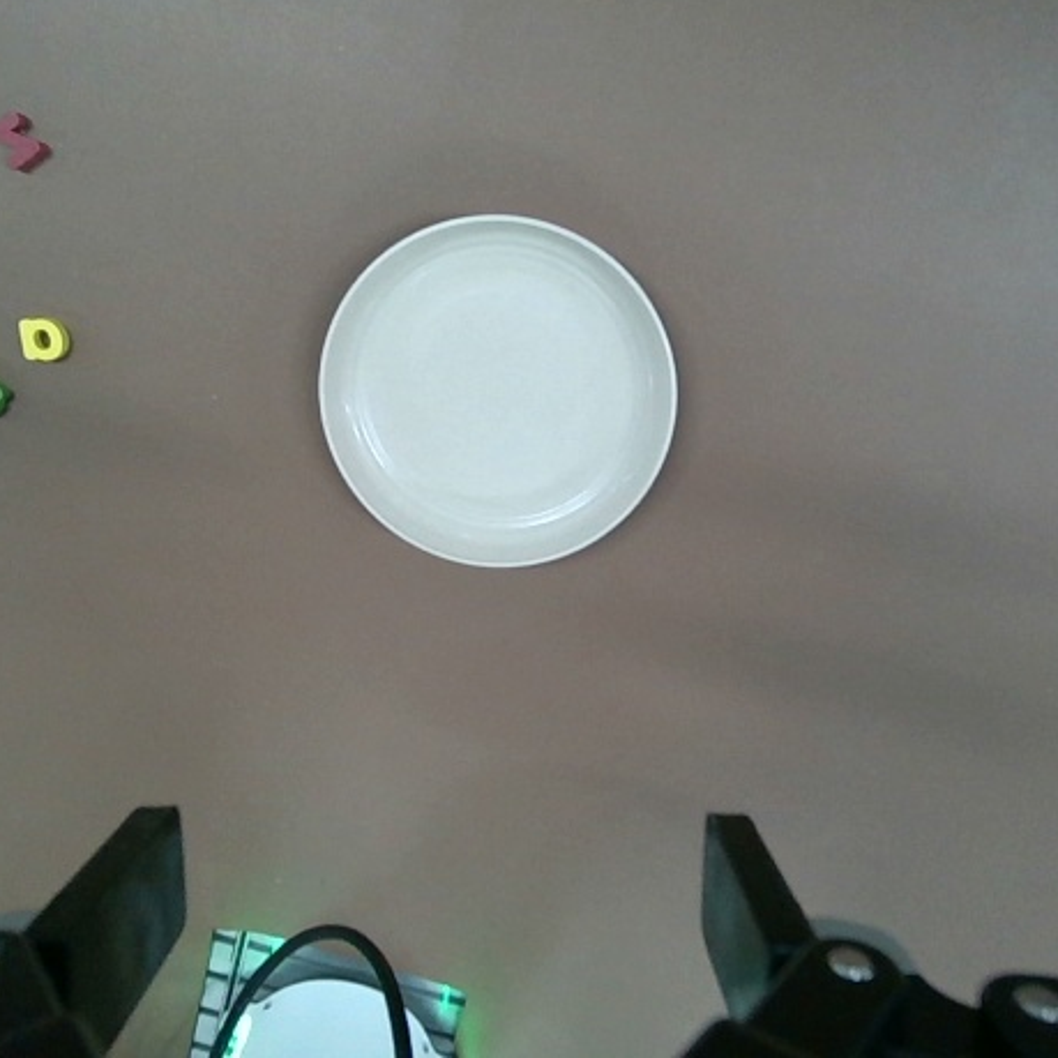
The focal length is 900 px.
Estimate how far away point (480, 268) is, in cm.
48.8
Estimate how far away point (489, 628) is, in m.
0.566
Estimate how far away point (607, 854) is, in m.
0.617
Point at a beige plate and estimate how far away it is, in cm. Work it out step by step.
Position in the image: (499, 393)
Edge pixels: (319, 391), (678, 391)
Apparent size = 678 - 319 = 359 px
Physical size ≈ 19.9 cm
Distance from the camera = focal length × physical size / apparent size = 900 × 19.9 / 359 = 49.9 cm
